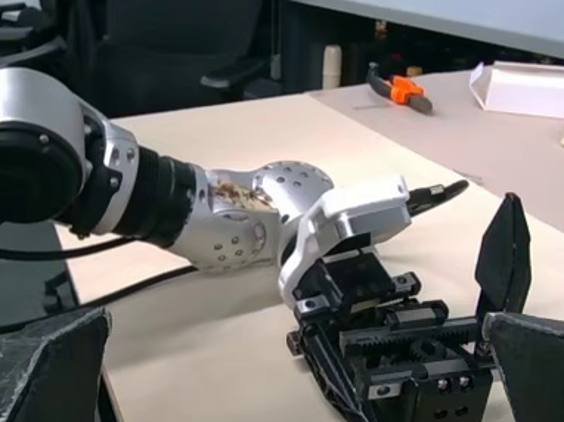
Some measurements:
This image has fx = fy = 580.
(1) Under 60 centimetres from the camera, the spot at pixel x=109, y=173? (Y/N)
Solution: Y
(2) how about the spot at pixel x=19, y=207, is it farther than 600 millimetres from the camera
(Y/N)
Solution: N
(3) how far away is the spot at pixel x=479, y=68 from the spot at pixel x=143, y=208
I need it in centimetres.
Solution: Estimated: 63.9 centimetres.
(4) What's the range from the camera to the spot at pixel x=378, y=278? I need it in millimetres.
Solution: The camera is 304 millimetres from the spot at pixel x=378, y=278.
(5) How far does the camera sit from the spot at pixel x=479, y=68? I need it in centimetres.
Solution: Around 82.9 centimetres.
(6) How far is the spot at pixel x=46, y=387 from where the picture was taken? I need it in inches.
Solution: Around 2.8 inches.
